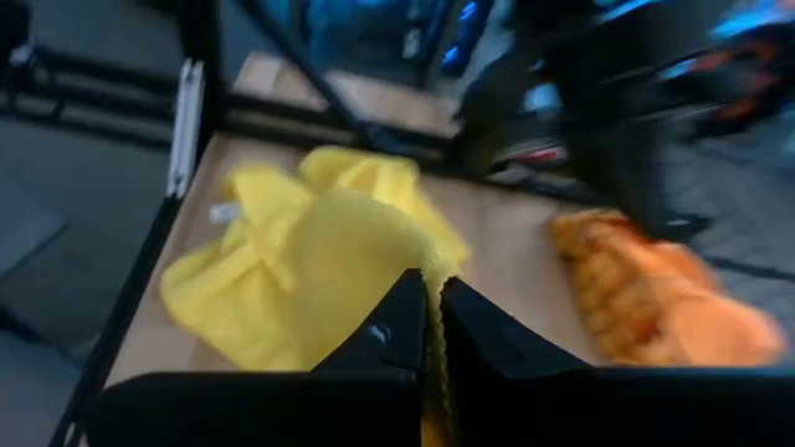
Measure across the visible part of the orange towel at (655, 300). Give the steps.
Real span ≈ 15.6 cm
Edges: (610, 355), (693, 255)
Apparent span = √((693 - 610)² + (355 - 255)²) = 130 px
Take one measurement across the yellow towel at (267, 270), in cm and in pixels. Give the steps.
Real span ≈ 32.3 cm
Edges: (170, 313), (427, 202)
Apparent span = √((427 - 170)² + (313 - 202)²) = 280 px
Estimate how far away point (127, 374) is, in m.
0.361
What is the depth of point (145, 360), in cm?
37.1
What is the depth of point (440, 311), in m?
0.088
